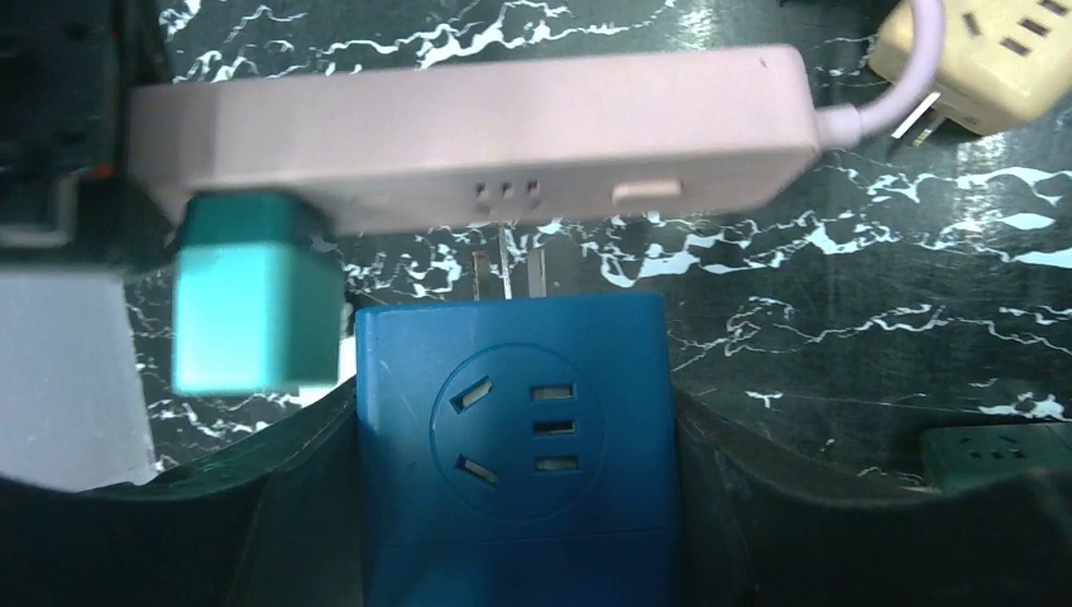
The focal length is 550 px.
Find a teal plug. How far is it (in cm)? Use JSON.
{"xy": [258, 291], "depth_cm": 11.6}
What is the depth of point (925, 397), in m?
0.244
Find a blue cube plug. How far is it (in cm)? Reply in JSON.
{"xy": [522, 512], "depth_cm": 9.5}
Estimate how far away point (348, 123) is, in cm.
11.5
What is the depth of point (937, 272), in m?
0.234
